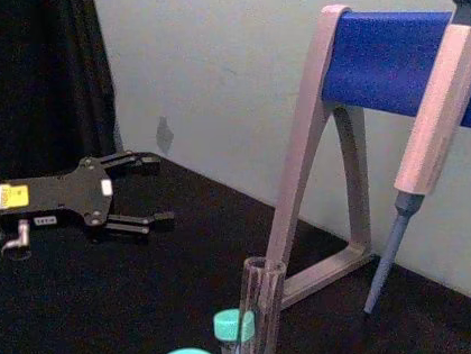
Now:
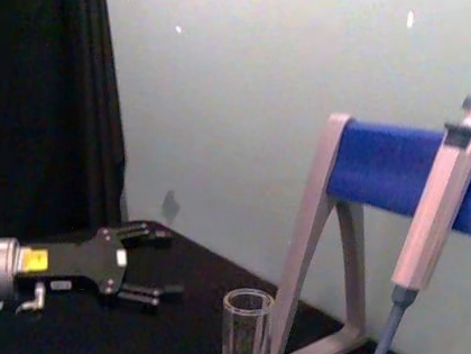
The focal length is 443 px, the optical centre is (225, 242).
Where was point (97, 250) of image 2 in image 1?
[80, 181]
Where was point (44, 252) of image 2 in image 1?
[24, 187]
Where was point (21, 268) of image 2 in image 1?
[1, 205]
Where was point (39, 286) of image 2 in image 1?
[22, 222]
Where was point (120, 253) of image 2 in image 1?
[105, 182]
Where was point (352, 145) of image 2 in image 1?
[348, 39]
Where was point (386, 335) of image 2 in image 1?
[390, 246]
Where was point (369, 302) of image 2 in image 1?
[373, 216]
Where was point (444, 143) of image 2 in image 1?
[452, 21]
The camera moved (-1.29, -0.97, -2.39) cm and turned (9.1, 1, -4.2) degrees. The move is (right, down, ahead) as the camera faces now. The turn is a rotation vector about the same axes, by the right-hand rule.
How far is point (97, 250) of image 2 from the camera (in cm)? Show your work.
Same point in image 1: (80, 181)
Lens distortion: small
Without the rotation = (80, 181) rotated by (-9.1, -1, 4.2) degrees = (75, 241)
Disparity in x = 75 − 97 = -22 px
Pixels from centre = 75 − 225 = -150 px
Depth = (focal length × move right − pixels from centre × move ahead) ÷ disparity = (443 × (-1.29) − (-150) × (-2.39)) ÷ (-22) = (-571.47 − 358.5) ÷ (-22) = -929.97 ÷ (-22) = 42.3 cm
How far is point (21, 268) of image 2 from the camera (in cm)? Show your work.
Same point in image 1: (1, 205)
Lens distortion: small
Without the rotation = (1, 205) rotated by (-9.1, -1, 4.2) degrees = (-7, 259)
Disparity in x = -7 − 21 = -28 px
Pixels from centre = -7 − 225 = -232 px
Depth = (focal length × move right − pixels from centre × move ahead) ÷ disparity = (443 × (-1.29) − (-232) × (-2.39)) ÷ (-28) = (-571.47 − 554.48) ÷ (-28) = -1125.95 ÷ (-28) = 40.2 cm
